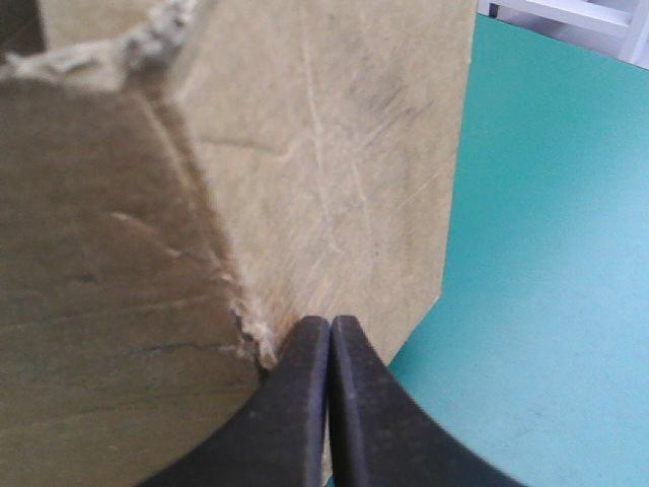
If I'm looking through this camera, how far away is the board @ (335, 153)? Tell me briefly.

It's roughly 11.8 centimetres from the lens.

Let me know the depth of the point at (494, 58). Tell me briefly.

Roughly 44.3 centimetres.

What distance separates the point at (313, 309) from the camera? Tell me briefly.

12.6 centimetres.

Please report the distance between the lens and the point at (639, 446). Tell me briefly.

It's roughly 22.3 centimetres from the lens.

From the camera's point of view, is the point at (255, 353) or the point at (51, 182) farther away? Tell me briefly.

The point at (255, 353), by depth.

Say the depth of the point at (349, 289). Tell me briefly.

Close to 14.6 centimetres.

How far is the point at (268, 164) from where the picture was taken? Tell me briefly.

It's about 9.4 centimetres away.

